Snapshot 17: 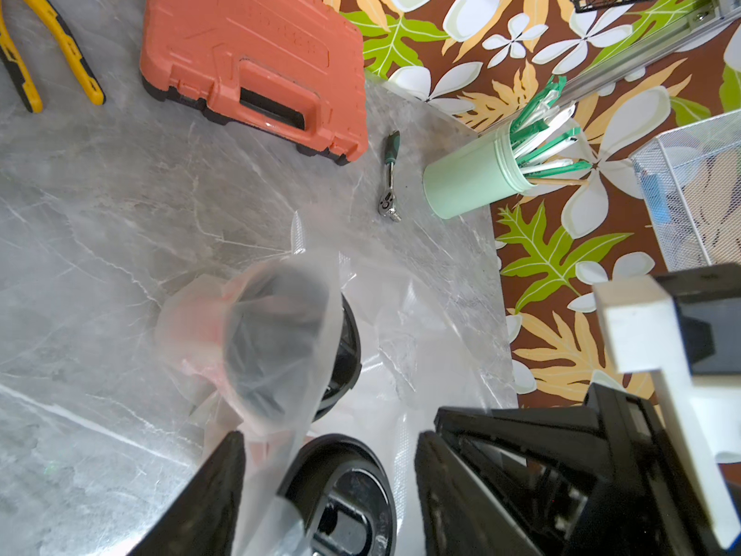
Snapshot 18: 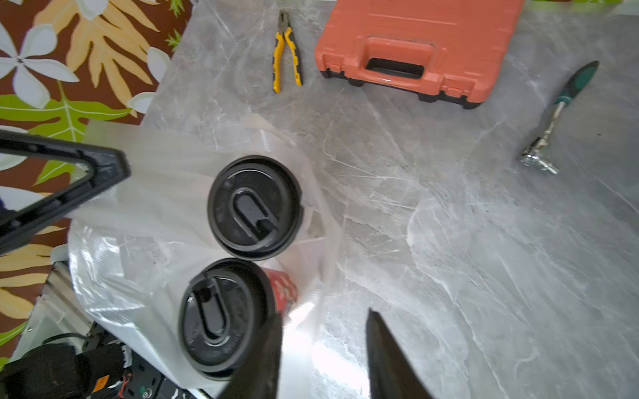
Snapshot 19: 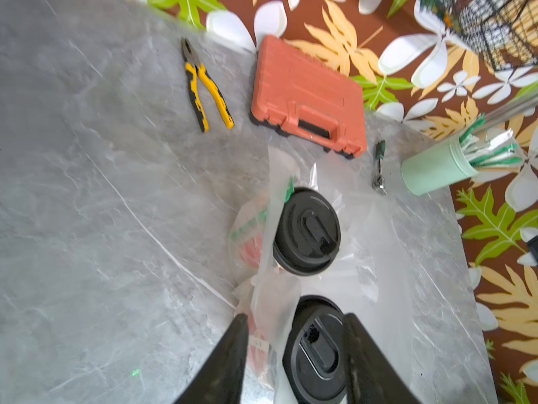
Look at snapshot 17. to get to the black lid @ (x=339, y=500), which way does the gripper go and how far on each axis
Right: 0.2 inches, down: 3.6 inches, forward: 1.5 inches.
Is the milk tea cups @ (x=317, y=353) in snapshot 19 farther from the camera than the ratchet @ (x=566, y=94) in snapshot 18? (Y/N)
N.
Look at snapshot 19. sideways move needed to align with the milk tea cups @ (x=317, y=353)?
Right: 0.8 inches.
